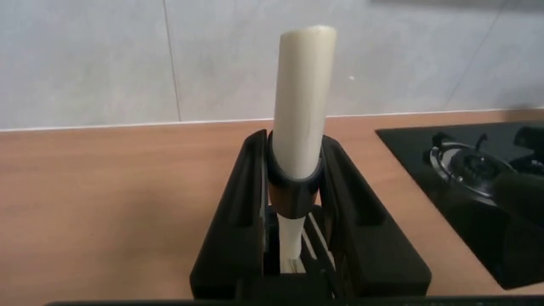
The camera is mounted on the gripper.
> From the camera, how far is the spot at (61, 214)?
The depth of the spot at (61, 214) is 44.2 cm.
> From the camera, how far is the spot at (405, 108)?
The depth of the spot at (405, 108) is 86.7 cm.
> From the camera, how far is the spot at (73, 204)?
The depth of the spot at (73, 204) is 45.9 cm.
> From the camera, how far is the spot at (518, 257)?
The depth of the spot at (518, 257) is 50.1 cm.
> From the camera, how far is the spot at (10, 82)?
The depth of the spot at (10, 82) is 57.1 cm.
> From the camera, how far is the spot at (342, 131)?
The depth of the spot at (342, 131) is 74.4 cm.
